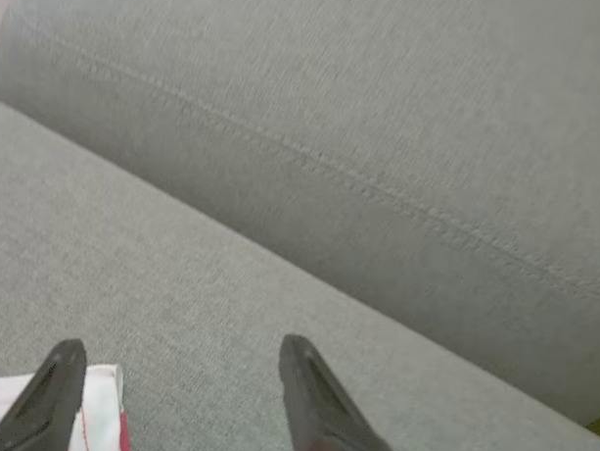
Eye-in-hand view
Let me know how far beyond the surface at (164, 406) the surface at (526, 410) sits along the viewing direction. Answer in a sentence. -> The surface at (526, 410) sits 5.6 centimeters further back.
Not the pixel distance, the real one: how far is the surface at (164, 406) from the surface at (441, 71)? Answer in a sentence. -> My estimate is 29.6 centimeters.
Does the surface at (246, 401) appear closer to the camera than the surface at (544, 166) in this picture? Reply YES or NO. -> YES
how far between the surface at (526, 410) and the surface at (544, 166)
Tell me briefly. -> Close to 17.3 centimeters.
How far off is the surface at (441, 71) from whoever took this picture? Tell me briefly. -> Looks like 37.1 centimeters.
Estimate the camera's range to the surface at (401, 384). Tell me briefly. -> Around 21.1 centimeters.
